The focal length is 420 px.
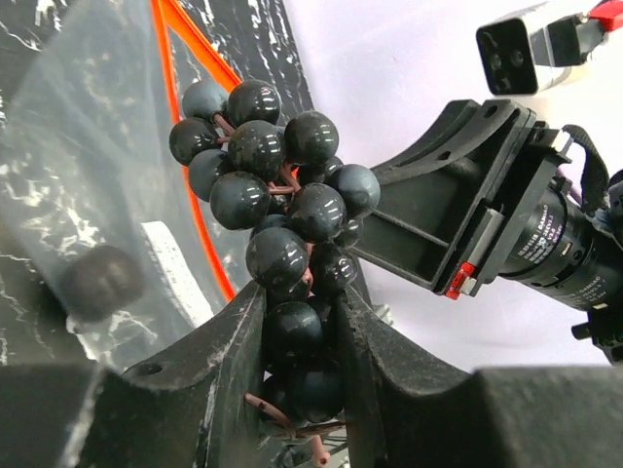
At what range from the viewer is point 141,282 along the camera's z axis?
0.412 m

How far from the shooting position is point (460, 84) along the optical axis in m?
0.690

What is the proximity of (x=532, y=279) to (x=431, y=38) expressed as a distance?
1.904 ft

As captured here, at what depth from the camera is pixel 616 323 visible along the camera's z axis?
0.845ft

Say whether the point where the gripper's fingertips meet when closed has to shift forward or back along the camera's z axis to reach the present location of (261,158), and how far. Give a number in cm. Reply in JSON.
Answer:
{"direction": "back", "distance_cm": 2.2}

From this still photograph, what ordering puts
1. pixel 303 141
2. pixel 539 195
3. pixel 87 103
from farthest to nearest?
1. pixel 87 103
2. pixel 539 195
3. pixel 303 141

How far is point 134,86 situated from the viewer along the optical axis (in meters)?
0.449

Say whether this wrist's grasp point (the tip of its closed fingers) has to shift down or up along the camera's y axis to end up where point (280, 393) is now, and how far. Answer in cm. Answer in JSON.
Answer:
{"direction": "down", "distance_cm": 2.6}

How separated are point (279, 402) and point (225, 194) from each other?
63mm

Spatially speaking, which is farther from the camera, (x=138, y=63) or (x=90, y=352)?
(x=138, y=63)

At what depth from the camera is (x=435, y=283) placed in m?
0.211

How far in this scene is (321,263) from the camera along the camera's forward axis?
131mm

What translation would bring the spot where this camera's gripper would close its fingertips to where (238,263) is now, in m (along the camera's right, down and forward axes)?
(-0.088, 0.017, 0.384)

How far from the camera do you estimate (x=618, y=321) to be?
257 mm

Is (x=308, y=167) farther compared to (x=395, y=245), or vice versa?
(x=395, y=245)

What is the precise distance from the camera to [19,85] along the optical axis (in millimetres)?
351

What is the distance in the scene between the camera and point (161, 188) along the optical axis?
0.453 meters

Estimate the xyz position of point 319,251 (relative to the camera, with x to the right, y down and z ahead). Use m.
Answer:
(0.003, 0.005, 0.132)

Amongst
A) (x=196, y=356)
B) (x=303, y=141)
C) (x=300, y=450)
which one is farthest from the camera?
(x=300, y=450)

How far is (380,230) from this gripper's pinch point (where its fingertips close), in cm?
7.6

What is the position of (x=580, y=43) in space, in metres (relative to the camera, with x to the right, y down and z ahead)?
(0.132, -0.094, 0.207)

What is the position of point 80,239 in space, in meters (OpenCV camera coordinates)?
(-0.205, 0.005, 0.370)

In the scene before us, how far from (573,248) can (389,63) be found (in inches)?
23.45

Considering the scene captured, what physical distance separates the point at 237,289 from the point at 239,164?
0.411m

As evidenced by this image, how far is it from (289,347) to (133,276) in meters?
0.330

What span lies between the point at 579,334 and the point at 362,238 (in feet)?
0.595

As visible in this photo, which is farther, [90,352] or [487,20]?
[487,20]
